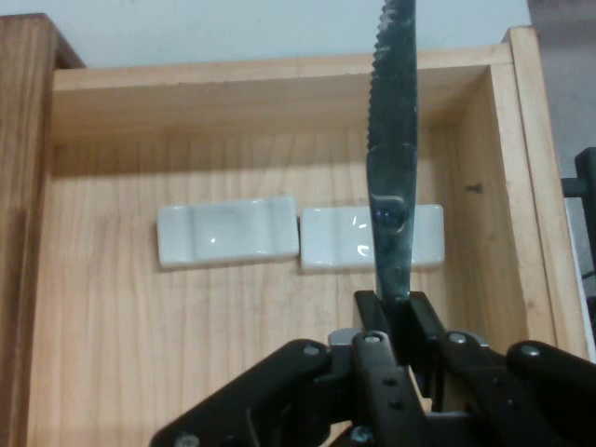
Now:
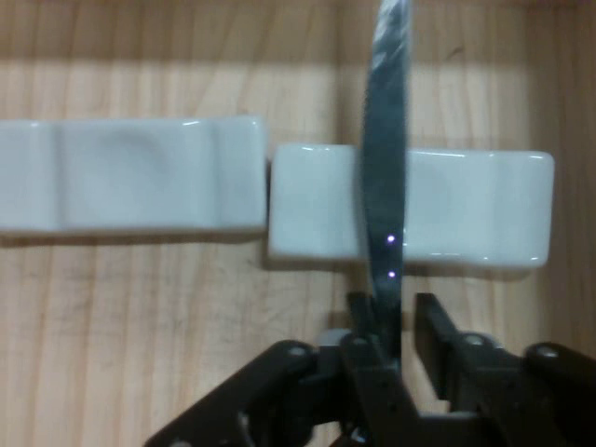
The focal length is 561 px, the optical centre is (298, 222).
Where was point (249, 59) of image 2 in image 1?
[283, 165]
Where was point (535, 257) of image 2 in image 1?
[439, 258]
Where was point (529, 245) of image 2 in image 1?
[435, 252]
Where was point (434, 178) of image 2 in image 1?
hidden
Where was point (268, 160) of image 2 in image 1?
[298, 217]
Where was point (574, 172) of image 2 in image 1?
[460, 213]
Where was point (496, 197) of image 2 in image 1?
[416, 229]
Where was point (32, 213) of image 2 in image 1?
[178, 253]
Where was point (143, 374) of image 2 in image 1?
[239, 335]
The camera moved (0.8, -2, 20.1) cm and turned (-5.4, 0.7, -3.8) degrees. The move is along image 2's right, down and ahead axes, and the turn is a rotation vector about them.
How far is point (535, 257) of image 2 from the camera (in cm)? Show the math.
Same point in image 1: (439, 258)
Lens distortion: small
With the camera's turn undone = (439, 258) rotated by (5.4, -0.7, 3.8) degrees = (430, 214)
Disparity in x = 430 - 535 = -105 px
Pixels from centre = 430 - 298 = 132 px
Depth = (focal length * move right - pixels from centre * move ahead) / disparity = (561 * 0.8 - 132 * 20.1) / (-105) = (448.8 - 2653.2) / (-105) = -2204.4 / (-105) = 21.0 cm
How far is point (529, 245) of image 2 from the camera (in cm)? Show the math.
Same point in image 1: (435, 252)
Lens distortion: small
With the camera's turn undone = (435, 252) rotated by (5.4, -0.7, 3.8) degrees = (427, 208)
Disparity in x = 427 - 529 = -102 px
Pixels from centre = 427 - 298 = 129 px
Depth = (focal length * move right - pixels from centre * move ahead) / disparity = (561 * 0.8 - 129 * 20.1) / (-102) = (448.8 - 2592.9) / (-102) = -2144.1 / (-102) = 21.0 cm
